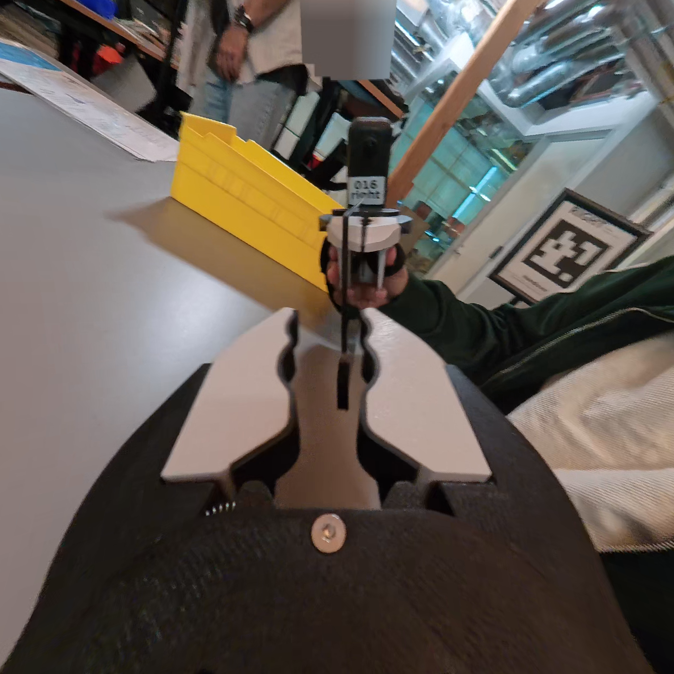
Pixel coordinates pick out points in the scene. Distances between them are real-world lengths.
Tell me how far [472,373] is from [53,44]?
525.3 cm

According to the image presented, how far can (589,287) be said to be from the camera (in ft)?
1.236

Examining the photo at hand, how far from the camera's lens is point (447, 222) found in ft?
15.980

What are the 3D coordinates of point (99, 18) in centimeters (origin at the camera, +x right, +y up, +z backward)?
(-146.1, 196.1, -176.1)

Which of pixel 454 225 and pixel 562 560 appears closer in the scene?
pixel 562 560

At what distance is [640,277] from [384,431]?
1.417 ft

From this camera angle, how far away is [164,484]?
61 mm

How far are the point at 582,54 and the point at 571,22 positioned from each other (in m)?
0.634

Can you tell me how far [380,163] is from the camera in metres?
0.300

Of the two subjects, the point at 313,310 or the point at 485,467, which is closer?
the point at 485,467

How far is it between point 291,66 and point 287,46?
0.293 feet

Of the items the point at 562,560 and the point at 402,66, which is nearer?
the point at 562,560

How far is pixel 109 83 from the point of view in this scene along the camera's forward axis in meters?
2.358

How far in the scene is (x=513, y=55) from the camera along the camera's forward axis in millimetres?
3092

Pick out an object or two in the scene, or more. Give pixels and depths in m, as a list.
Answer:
- person [249,43]: 0.943 m
- yellow bin [249,197]: 0.387 m
- grey table [80,288]: 0.202 m

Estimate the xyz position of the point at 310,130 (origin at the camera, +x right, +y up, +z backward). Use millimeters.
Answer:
(-140, 1112, -1555)

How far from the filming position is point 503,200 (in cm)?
357.7

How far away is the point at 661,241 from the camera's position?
2.307m
